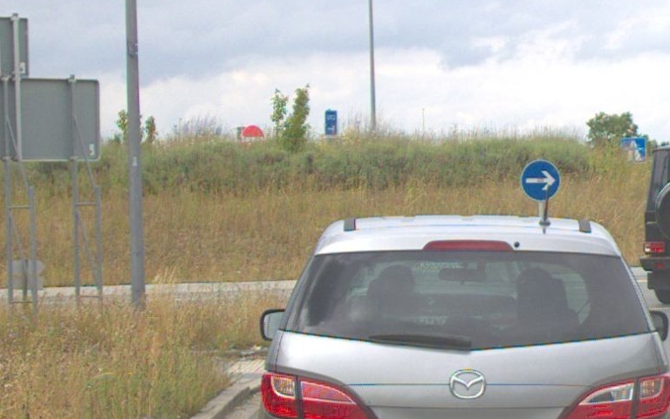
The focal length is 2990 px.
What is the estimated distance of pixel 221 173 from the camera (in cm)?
4936

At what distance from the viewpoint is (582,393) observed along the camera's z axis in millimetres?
11593

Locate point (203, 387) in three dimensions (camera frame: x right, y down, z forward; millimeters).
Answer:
(-931, 1252, 21227)

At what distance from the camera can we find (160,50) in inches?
1232

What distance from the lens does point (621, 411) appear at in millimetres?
11585

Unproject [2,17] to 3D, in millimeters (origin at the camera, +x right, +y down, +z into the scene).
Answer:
(-3518, -2016, 31996)

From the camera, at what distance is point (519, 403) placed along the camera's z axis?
1153 cm

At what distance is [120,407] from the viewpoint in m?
19.3

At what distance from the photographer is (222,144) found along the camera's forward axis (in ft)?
163

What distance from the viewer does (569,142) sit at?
2042 inches

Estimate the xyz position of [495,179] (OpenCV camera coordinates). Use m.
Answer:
(2.66, -0.49, 49.58)

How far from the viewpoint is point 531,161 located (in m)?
50.5
